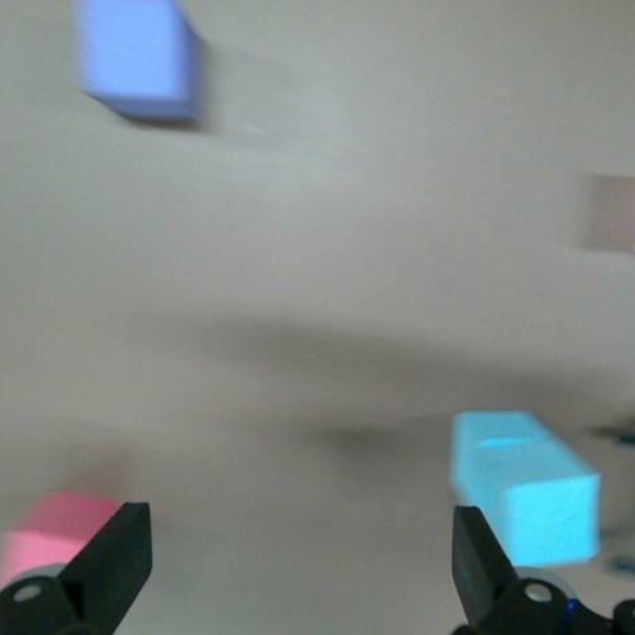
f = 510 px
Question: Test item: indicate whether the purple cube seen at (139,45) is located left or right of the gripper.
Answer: left

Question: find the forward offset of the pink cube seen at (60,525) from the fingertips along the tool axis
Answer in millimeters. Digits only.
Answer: 214

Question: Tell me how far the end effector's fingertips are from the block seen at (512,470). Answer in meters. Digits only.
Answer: 0.215

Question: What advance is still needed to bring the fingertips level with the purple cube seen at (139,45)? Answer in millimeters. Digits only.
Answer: 168

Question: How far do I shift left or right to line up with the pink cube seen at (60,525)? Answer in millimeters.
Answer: 201 to the left

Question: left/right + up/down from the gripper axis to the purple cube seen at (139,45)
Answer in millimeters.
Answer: 111 to the left, 219 up

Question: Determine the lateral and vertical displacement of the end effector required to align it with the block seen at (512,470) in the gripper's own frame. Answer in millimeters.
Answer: 126 to the right, 49 down

